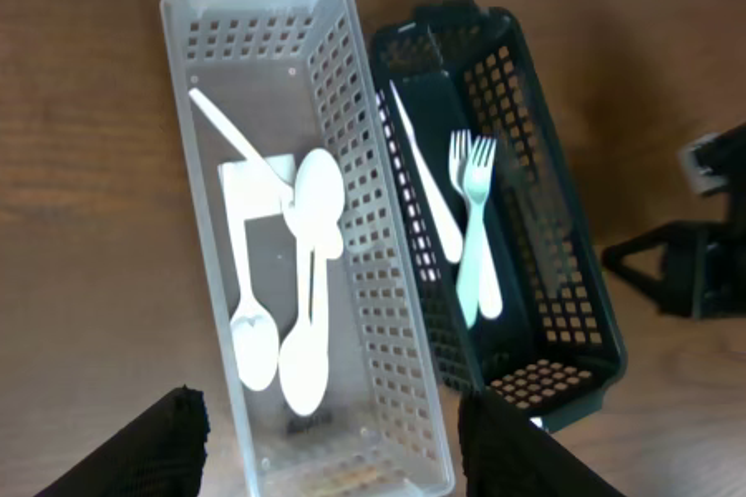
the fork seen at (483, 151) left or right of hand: right
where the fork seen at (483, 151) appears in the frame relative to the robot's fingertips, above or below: above
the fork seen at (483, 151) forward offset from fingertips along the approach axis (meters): 0.362
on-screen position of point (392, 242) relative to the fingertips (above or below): above
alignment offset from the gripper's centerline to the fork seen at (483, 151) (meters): right: 0.131; down: 0.070
